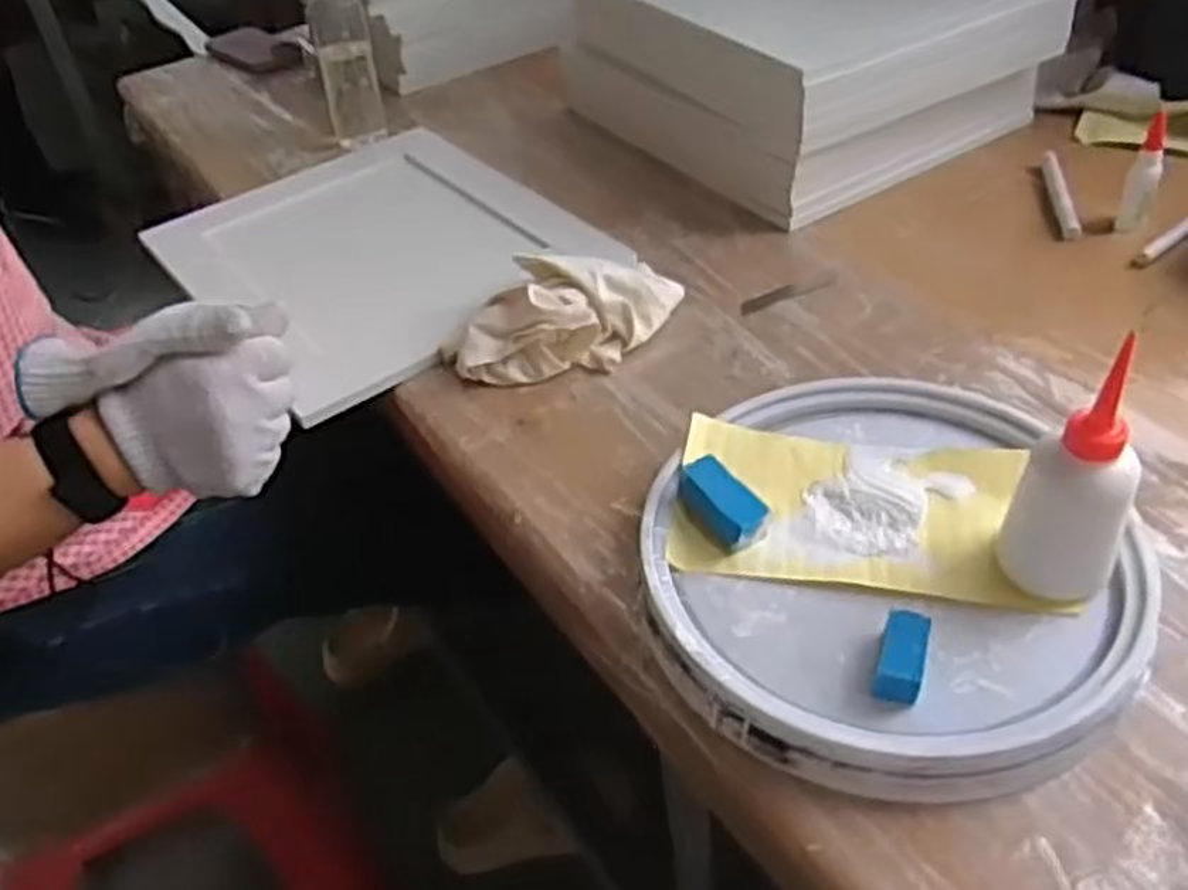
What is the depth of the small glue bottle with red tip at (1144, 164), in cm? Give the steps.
Opposite edges: (1164, 110), (1126, 232)
True size ~ 11.0 cm
Size in pixels = sqrt((1164 - 1126)**2 + (232 - 110)**2) = 128 px
Focal length ~ 990 px
Distance from the camera = focal length * true size / size in pixels = 990 * 11.0 / 128 = 85.1 cm
